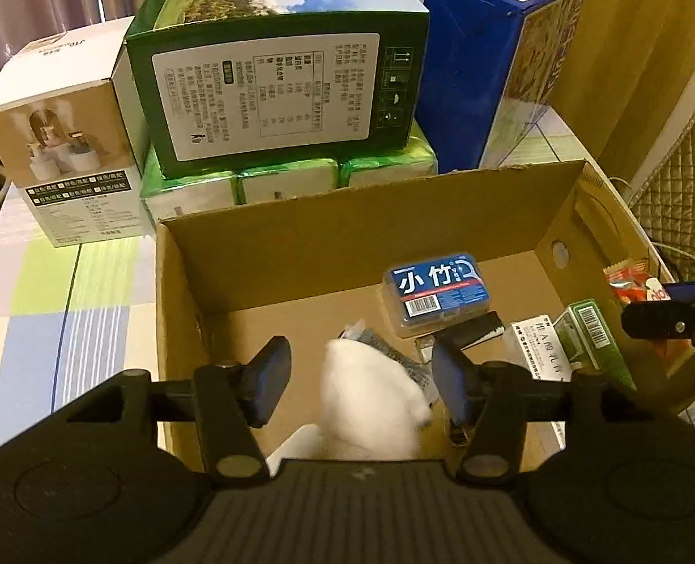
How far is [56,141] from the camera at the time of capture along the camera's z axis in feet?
0.896

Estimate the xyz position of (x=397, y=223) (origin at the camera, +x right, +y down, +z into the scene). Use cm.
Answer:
(3.7, -4.3, 30.9)

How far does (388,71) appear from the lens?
268mm

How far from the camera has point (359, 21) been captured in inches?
9.06

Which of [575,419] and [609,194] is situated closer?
[575,419]

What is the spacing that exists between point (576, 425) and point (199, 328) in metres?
0.280

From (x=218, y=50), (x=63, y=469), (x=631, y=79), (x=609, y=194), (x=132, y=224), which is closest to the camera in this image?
(x=63, y=469)

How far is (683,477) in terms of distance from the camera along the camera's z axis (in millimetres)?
47

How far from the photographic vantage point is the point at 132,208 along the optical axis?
36.0 centimetres

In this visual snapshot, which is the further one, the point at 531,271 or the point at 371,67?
the point at 531,271

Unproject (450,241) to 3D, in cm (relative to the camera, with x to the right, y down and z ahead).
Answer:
(8.7, -3.4, 35.1)

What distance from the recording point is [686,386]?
0.725 ft

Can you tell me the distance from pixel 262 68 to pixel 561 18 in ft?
1.093

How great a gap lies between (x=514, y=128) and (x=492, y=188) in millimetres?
178

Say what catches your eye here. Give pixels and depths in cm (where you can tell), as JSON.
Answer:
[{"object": "cardboard box", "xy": [318, 233], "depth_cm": 29.5}, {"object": "white cloth", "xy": [369, 410]}]

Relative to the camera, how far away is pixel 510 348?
34.2cm

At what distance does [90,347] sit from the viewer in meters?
0.328

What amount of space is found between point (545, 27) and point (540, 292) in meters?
0.263
